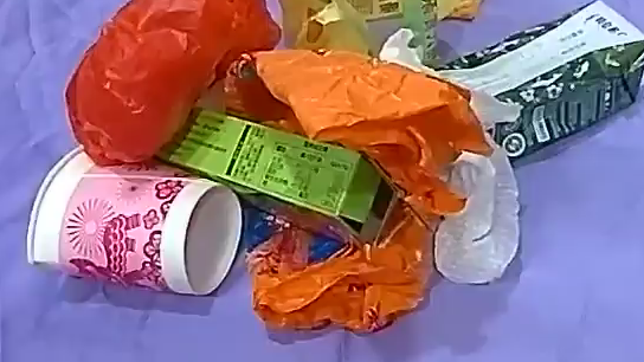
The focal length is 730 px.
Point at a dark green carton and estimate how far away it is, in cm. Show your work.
Position in the image: (562, 84)
Edges: (534, 29), (585, 132)
Size in the image = sqrt((585 - 534)^2 + (132 - 29)^2) = 115 px
Physical size ≈ 6.1 cm
Distance from the camera = focal length * physical size / size in the image = 730 * 6.1 / 115 = 38.7 cm
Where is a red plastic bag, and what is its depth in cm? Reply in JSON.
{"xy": [166, 60], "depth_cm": 28.2}
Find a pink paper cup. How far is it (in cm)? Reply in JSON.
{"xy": [136, 224], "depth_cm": 29.9}
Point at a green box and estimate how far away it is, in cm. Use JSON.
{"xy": [269, 165], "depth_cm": 30.4}
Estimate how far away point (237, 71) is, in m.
0.314
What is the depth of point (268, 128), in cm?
31.0
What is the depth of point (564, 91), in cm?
35.3
